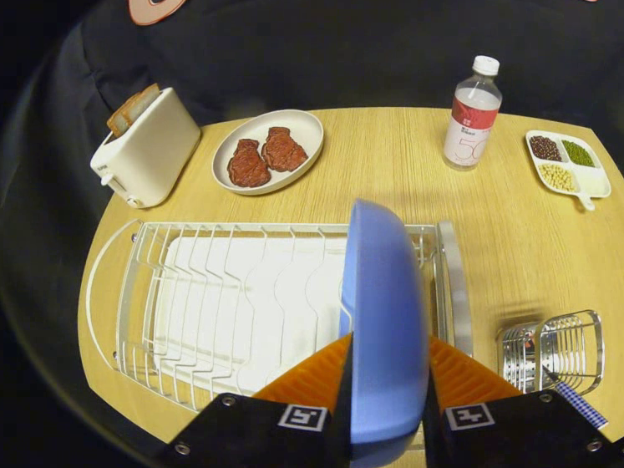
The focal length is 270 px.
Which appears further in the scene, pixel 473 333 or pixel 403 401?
pixel 473 333

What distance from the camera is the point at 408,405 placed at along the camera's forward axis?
71mm

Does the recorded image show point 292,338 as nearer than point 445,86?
Yes

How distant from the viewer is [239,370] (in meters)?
0.270

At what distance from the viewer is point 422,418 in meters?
0.069

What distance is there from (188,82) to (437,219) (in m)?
0.643

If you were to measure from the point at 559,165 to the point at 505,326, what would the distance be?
29.1 cm

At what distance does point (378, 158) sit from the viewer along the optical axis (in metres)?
0.365

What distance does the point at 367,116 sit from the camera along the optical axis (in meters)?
0.416

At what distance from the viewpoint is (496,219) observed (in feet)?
0.918

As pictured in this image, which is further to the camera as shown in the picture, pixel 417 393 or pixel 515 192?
pixel 515 192

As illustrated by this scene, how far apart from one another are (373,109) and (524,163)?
27.5 cm

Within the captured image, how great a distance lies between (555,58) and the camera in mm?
236

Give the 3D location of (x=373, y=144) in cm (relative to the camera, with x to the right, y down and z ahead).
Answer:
(8.7, -15.4, 38.1)

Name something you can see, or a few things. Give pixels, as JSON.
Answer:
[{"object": "water bottle", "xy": [471, 117]}, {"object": "blue checked handle", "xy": [578, 404]}, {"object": "blue plate", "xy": [384, 317]}, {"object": "white wire dish rack", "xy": [235, 308]}, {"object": "small metal wire basket", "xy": [553, 350]}, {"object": "cream toaster", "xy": [145, 150]}]

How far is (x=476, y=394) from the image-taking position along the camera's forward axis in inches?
2.63

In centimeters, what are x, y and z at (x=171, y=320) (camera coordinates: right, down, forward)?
(-19.9, 13.0, 31.9)

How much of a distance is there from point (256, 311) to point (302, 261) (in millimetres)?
85
